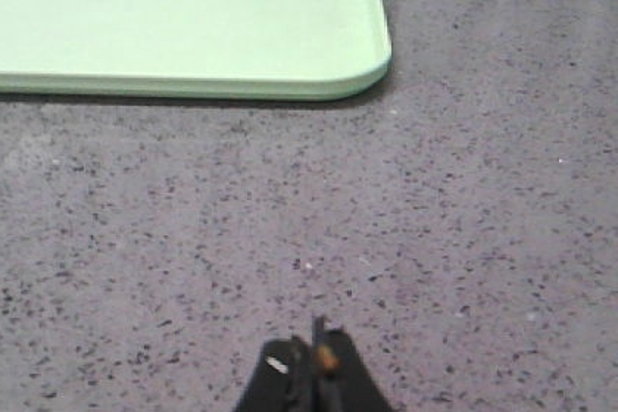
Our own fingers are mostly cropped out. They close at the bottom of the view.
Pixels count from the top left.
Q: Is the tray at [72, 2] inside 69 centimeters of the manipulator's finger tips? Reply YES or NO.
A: YES
